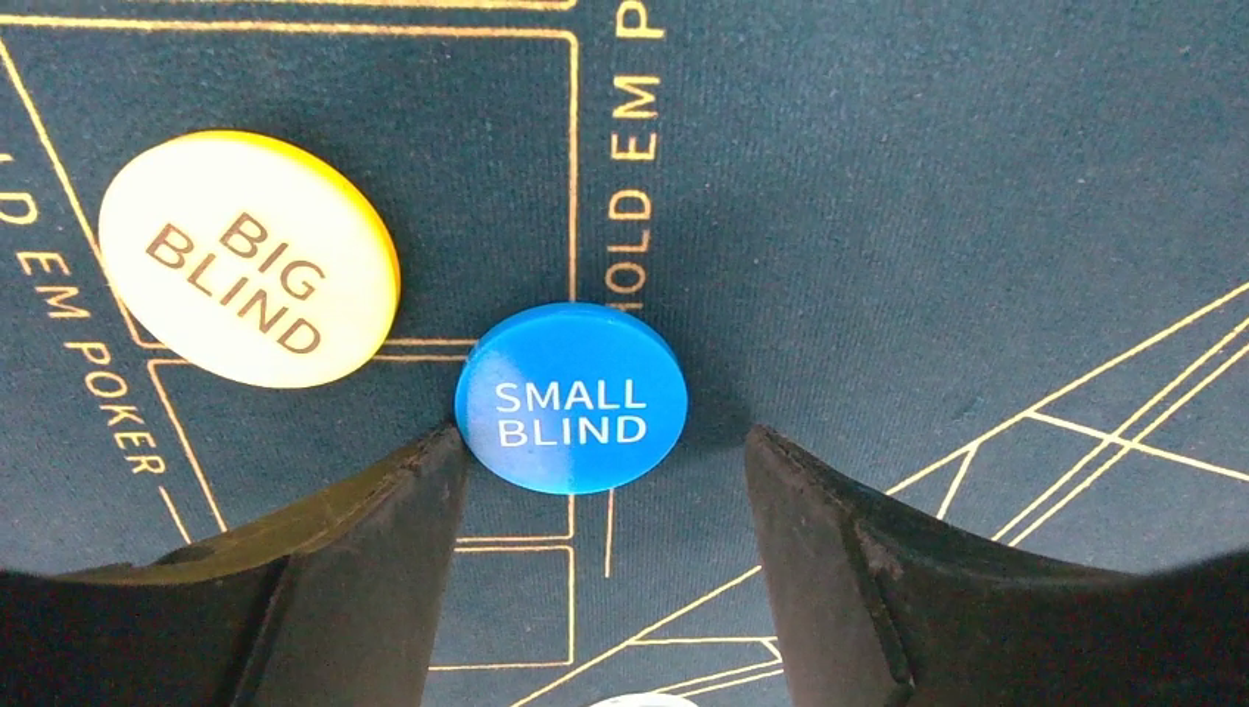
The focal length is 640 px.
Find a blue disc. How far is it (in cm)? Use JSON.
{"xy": [570, 391], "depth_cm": 13.0}
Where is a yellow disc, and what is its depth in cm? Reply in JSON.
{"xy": [245, 239], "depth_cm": 11.0}
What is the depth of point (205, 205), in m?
0.11
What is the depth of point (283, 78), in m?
0.10
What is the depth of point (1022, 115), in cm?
11.3
